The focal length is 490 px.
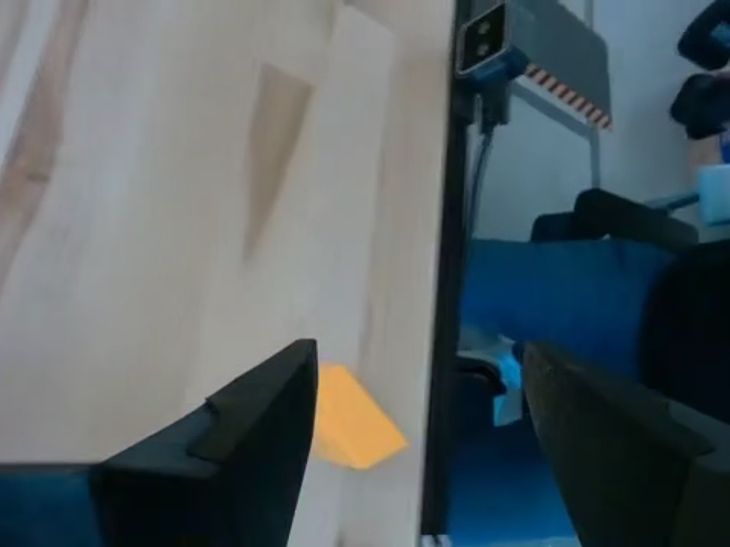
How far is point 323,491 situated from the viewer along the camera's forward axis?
255 millimetres

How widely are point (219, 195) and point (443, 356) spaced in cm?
16.6

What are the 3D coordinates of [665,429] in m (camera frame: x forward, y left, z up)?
(0.064, -0.040, -0.021)

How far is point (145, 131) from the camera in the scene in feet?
0.781

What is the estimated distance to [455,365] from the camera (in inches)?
12.47

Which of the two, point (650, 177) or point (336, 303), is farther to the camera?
point (650, 177)

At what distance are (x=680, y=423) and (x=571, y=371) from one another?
0.069ft

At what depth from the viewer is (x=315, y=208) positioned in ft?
0.924

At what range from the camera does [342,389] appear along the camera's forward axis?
257 mm

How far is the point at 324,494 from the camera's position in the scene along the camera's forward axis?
255 mm

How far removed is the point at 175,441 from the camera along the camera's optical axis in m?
0.063

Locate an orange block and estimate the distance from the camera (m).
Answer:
(349, 421), 0.244 m

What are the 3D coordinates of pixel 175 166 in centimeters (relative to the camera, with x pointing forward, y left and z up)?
(24.3, 9.2, 5.2)

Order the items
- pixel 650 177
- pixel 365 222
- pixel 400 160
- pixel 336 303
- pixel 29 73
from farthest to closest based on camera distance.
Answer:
1. pixel 650 177
2. pixel 400 160
3. pixel 365 222
4. pixel 336 303
5. pixel 29 73

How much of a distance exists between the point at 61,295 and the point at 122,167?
63 millimetres

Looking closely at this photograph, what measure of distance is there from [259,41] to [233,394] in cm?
25.5

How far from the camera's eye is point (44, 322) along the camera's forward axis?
20.3 cm

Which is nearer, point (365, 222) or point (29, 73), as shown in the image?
point (29, 73)
